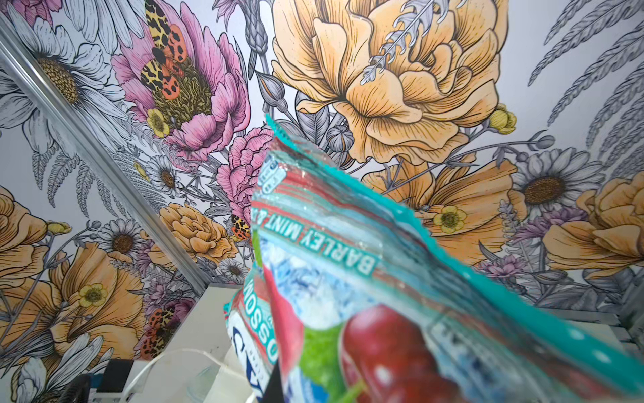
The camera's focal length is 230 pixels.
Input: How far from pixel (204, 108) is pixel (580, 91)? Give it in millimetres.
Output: Best guess: 611 mm.
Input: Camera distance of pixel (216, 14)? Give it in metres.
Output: About 0.371 m.
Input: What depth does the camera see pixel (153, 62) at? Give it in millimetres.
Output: Pixel (153, 62) sits about 448 mm away.
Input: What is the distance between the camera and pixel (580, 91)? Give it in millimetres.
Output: Close to 299 mm.
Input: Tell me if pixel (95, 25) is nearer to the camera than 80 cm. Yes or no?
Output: Yes.
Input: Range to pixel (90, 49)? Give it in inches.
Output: Roughly 18.4 in from the viewpoint.
